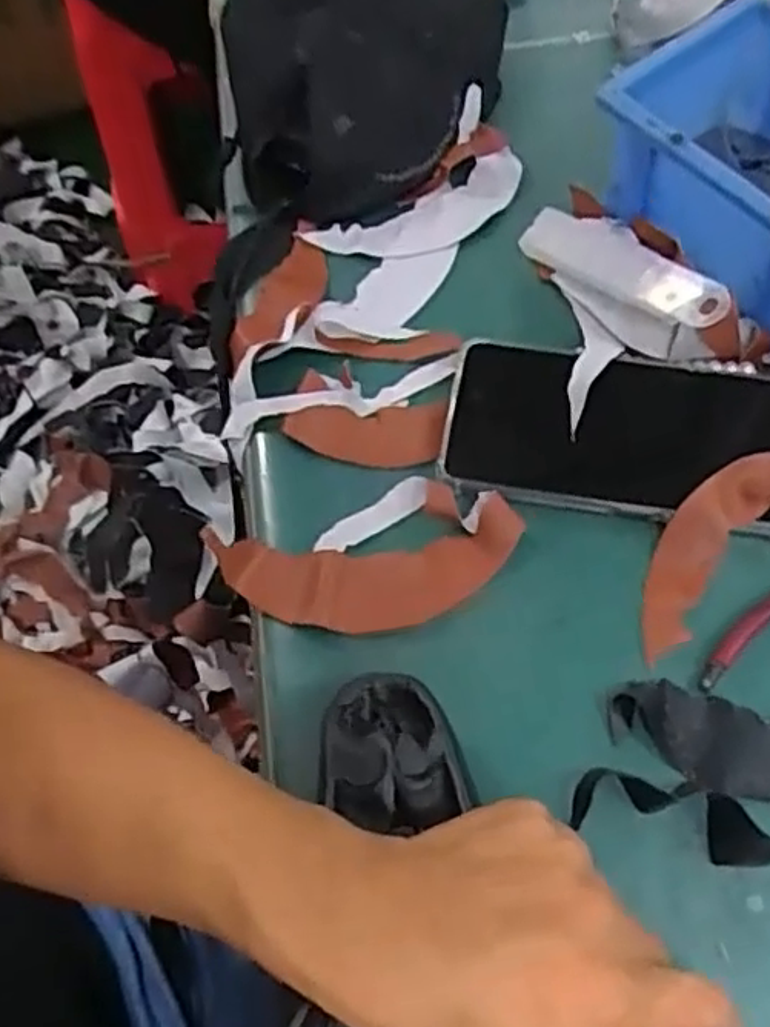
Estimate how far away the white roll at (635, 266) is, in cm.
43.3
